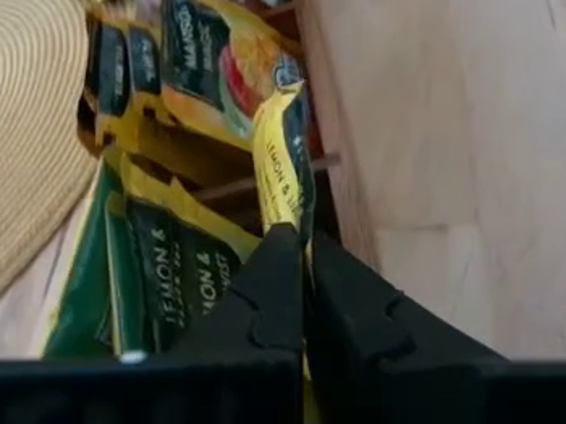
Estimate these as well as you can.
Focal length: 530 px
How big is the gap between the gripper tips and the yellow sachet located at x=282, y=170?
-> 1.9cm
